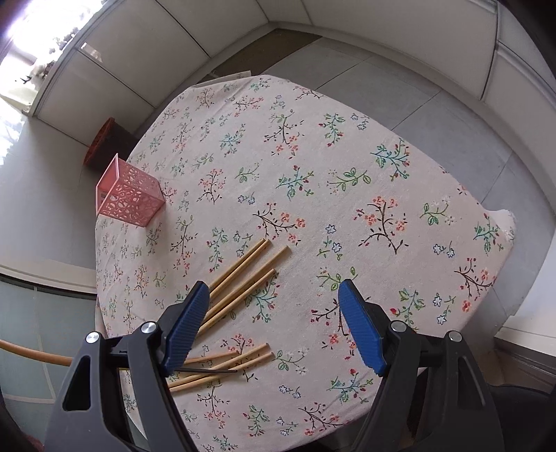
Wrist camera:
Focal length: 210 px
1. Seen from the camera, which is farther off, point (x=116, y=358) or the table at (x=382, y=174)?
table at (x=382, y=174)
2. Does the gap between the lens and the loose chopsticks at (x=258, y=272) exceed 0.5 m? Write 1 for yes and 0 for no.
0
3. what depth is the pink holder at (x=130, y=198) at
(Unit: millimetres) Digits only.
271
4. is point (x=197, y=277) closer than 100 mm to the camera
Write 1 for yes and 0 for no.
0
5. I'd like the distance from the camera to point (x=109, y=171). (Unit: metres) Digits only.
0.269
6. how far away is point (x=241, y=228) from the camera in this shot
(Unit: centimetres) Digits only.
24.4
